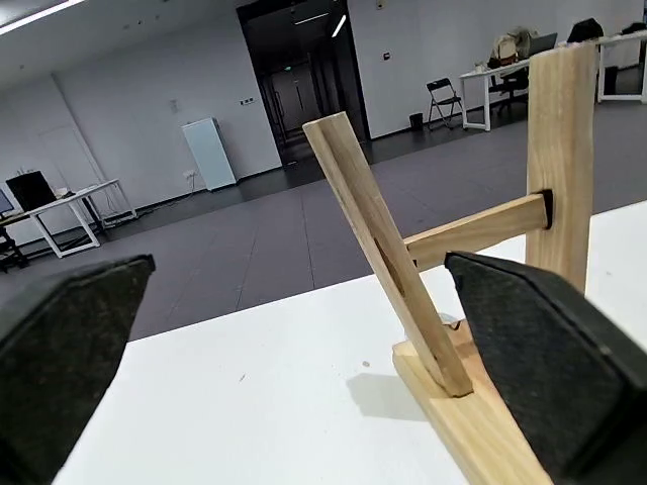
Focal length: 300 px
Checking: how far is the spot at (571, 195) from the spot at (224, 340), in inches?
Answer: The distance is about 15.5 in.
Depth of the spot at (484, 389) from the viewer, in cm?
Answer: About 22.6 cm.
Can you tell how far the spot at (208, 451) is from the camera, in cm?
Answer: About 27.6 cm.
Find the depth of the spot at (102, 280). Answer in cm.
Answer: I'd say 7.3 cm.
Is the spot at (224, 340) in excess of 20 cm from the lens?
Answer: Yes.
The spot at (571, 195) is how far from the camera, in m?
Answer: I'd say 0.200 m.
